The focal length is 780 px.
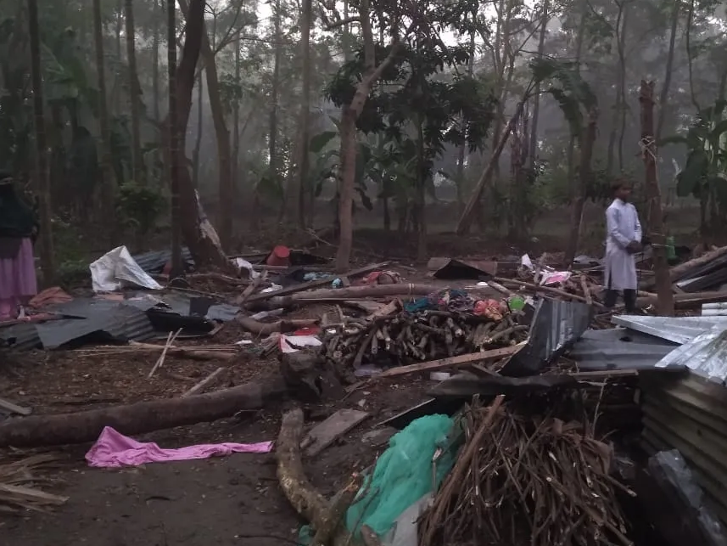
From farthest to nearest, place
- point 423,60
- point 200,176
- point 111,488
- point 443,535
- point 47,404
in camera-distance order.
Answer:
point 200,176 > point 423,60 > point 47,404 > point 111,488 > point 443,535

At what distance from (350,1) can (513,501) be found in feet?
38.0

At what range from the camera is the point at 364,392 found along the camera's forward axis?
6.44 meters

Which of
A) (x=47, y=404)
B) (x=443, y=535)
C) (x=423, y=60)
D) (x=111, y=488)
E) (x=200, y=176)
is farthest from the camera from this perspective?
(x=200, y=176)

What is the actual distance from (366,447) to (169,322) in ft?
13.6

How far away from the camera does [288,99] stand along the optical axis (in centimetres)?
3147

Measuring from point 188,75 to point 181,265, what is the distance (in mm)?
2855

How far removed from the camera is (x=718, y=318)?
5.19 metres

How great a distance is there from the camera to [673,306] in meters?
8.83

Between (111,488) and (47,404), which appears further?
(47,404)

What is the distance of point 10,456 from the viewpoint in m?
5.27

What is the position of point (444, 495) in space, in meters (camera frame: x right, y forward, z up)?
(0.43, 4.15, -1.18)

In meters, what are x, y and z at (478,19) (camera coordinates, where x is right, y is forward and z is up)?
(2.05, 13.62, 4.49)

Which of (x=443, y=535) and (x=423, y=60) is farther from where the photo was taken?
(x=423, y=60)

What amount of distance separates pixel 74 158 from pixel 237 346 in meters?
10.7

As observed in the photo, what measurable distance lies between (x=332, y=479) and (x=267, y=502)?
1.40 ft

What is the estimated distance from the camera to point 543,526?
3.96 m

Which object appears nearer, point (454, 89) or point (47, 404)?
point (47, 404)

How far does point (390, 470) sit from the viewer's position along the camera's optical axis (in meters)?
4.58

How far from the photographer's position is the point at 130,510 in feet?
15.5

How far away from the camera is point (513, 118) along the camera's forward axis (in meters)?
15.5

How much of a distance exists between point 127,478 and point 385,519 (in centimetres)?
178

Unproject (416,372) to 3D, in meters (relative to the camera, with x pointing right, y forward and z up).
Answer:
(0.46, 6.68, -0.85)
